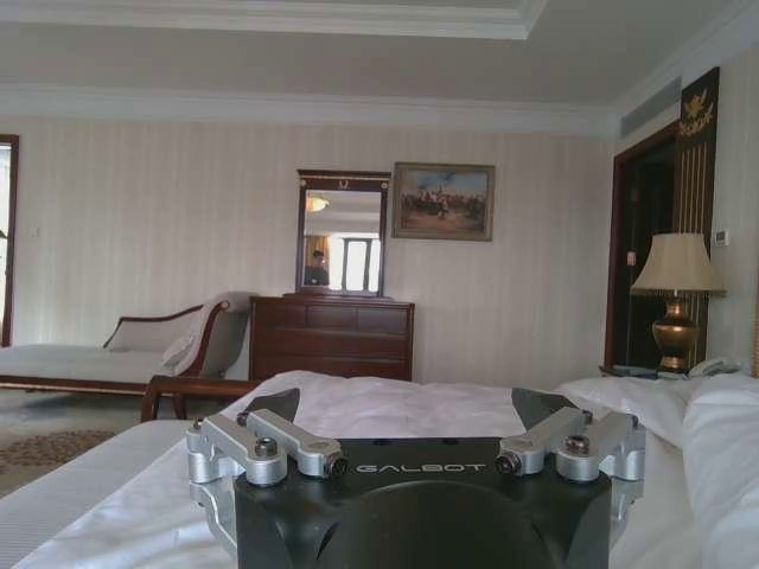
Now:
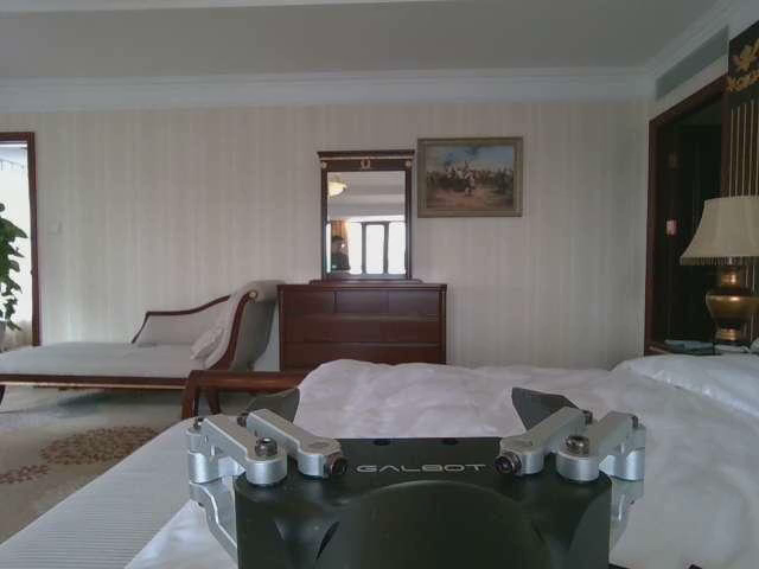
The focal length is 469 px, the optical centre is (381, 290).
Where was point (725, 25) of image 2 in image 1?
[678, 75]
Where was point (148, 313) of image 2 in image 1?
[122, 319]
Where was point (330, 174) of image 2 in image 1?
[310, 192]
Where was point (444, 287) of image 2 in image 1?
[412, 306]
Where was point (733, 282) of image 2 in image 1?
[677, 313]
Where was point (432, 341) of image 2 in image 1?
[398, 358]
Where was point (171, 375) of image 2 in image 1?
[140, 380]
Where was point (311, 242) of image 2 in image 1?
[286, 257]
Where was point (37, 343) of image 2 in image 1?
[7, 343]
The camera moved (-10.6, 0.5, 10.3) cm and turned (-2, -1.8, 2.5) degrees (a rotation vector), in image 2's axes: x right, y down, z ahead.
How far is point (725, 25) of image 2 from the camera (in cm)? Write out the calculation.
Match in image 1: (678, 75)
Lens distortion: small
Without the rotation = (678, 75) rotated by (2, 1.8, -2.5) degrees = (694, 36)
Parallax in x = 694 − 725 = -31 px
Pixels from centre = 694 − 381 = 313 px
Depth = (focal length × move right − pixels from centre × move ahead) ÷ parallax = (469 × (-10.6) − 313 × 10.3) ÷ (-31) = (-4971.4 − 3223.9) ÷ (-31) = -8195.3 ÷ (-31) = 264.4 cm
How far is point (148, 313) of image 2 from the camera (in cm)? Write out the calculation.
Match in image 1: (122, 319)
Lens distortion: small
Without the rotation = (122, 319) rotated by (2, 1.8, -2.5) degrees = (142, 313)
Parallax in x = 142 − 148 = -6 px, too small to triangulate
Depth by eye ≈ 362.8 cm
